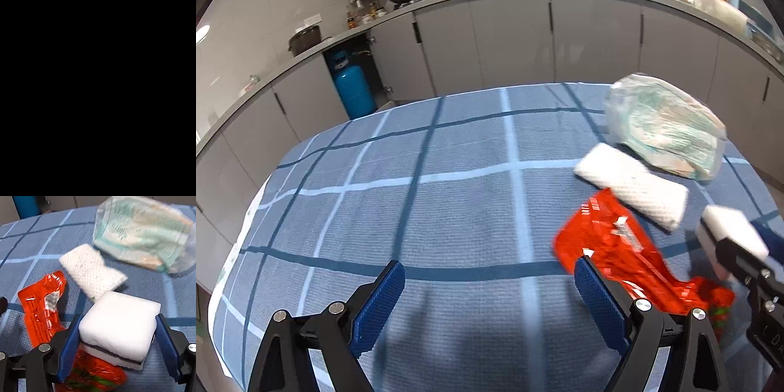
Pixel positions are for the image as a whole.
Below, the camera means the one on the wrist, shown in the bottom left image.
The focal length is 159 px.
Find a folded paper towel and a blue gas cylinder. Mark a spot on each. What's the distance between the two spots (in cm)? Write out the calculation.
Folded paper towel: at (93, 269), depth ~ 19.3 cm
Blue gas cylinder: at (26, 198), depth ~ 140.1 cm
Difference in the image plane ~ 132.3 cm
Depth difference = 140.1 - 19.3 = 120.8 cm
Straight-line distance = sqrt(difference in the image plane**2 + depth difference**2) = sqrt(132.3**2 + 120.8**2) = 179.2 cm
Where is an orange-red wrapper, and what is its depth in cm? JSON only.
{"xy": [42, 310], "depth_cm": 15.9}
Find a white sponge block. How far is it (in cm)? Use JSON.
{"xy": [120, 328], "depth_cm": 10.4}
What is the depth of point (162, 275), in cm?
20.1
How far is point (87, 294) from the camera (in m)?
0.183
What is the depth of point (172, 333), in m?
0.090
